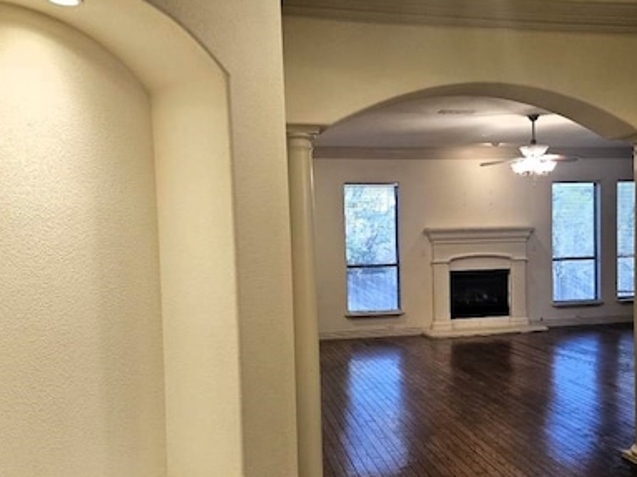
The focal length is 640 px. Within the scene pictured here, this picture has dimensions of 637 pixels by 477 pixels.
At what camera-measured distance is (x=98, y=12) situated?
2.38 meters

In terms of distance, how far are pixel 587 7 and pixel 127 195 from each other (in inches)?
111

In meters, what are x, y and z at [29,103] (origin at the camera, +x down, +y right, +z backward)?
(-0.47, -1.00, -2.40)

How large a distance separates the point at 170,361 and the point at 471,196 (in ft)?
26.2

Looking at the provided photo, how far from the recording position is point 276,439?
2655 mm

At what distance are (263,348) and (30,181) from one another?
1.03 meters

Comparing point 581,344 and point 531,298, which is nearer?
point 581,344

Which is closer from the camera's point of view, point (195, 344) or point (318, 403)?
point (195, 344)

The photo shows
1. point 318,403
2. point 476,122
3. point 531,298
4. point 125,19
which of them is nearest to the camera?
point 125,19

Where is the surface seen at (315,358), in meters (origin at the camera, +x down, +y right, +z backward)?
(0.70, -0.01, -3.69)

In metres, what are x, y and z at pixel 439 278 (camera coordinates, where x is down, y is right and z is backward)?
(0.64, 1.94, -9.94)

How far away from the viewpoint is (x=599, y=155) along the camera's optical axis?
33.1 ft

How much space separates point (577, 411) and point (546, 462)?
136cm

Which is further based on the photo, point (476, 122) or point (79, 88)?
point (476, 122)

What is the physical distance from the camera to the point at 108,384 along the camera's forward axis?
2.61 m

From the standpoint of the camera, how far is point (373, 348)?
8967 millimetres

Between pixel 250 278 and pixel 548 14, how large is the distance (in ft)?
8.06

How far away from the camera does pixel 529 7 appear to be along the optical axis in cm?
364

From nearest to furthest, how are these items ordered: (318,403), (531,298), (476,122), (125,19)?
(125,19) < (318,403) < (476,122) < (531,298)

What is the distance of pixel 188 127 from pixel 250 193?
38cm

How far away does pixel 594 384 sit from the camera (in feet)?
20.1

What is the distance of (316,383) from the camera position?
3688mm

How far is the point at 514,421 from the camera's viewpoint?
506 centimetres
